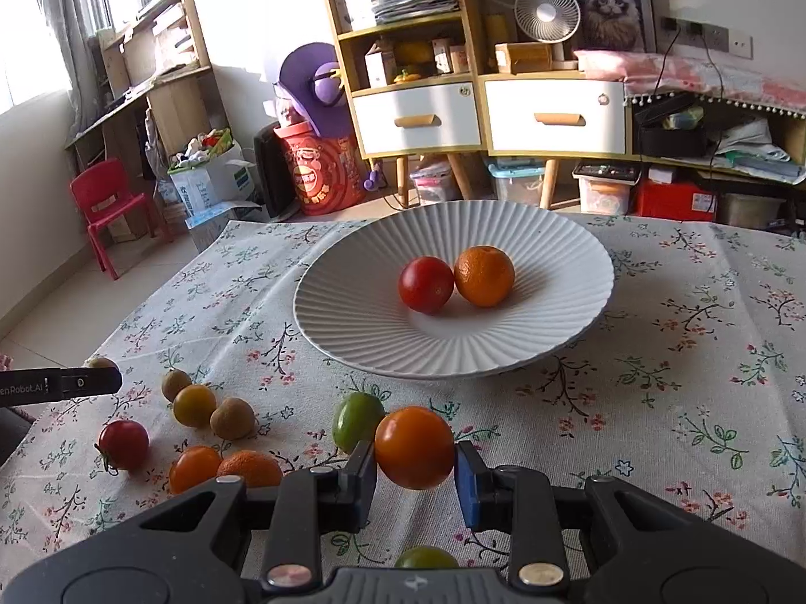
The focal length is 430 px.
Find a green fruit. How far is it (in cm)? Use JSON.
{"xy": [358, 416], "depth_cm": 21.4}
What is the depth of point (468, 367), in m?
0.20
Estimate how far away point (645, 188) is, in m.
0.94
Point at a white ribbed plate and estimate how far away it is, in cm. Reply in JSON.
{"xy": [349, 310], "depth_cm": 27.9}
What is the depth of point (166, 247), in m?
1.57
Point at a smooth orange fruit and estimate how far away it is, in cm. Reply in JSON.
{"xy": [412, 442], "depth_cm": 13.0}
